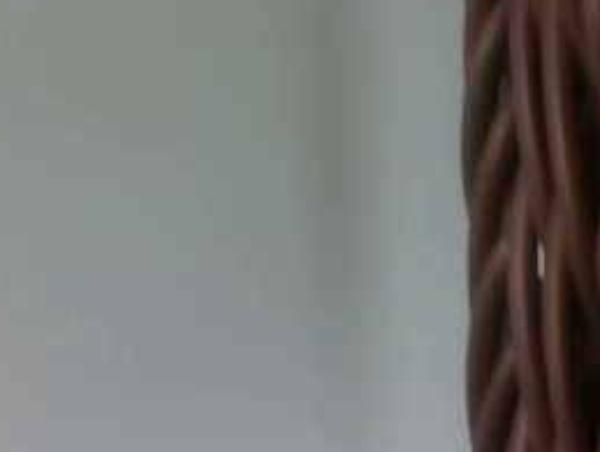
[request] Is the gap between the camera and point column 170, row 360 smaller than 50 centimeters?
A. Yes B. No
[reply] A. Yes
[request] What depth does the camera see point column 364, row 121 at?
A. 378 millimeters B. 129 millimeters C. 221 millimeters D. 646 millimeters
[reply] A. 378 millimeters
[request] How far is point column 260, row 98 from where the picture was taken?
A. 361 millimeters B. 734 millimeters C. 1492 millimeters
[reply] A. 361 millimeters
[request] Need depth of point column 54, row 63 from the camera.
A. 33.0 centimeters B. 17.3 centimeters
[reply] A. 33.0 centimeters
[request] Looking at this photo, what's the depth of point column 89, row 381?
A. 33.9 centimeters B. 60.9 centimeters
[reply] A. 33.9 centimeters
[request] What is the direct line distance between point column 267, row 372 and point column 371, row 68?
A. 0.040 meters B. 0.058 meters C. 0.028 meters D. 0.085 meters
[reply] D. 0.085 meters
